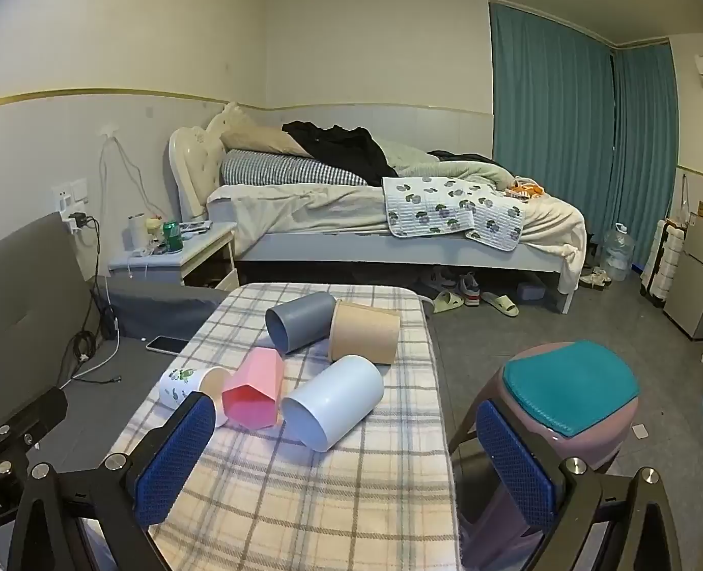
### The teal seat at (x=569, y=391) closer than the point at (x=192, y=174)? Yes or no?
yes

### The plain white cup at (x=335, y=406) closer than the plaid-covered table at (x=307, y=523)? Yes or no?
no

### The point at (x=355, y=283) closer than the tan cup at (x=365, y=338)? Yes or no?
no

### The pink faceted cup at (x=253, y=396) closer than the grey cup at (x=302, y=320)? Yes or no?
yes

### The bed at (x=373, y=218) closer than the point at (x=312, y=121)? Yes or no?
yes

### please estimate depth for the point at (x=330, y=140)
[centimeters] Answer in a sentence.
From where the picture was taken, the point at (x=330, y=140) is about 157.4cm away.

